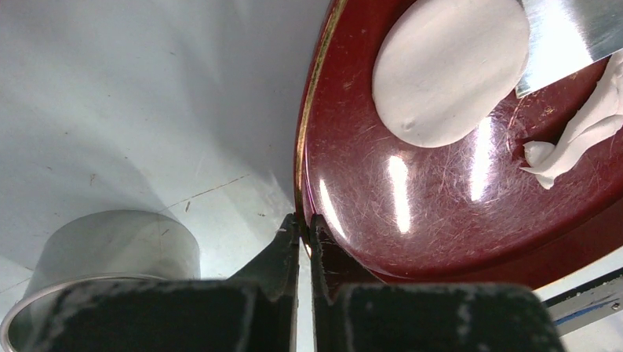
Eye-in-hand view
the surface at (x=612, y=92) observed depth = 6.5 inches
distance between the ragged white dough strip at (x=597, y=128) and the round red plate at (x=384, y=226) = 4.9 inches
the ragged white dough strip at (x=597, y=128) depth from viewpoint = 7.0 inches
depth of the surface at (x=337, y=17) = 4.2 inches
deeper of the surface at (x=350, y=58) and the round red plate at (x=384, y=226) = The round red plate at (x=384, y=226)
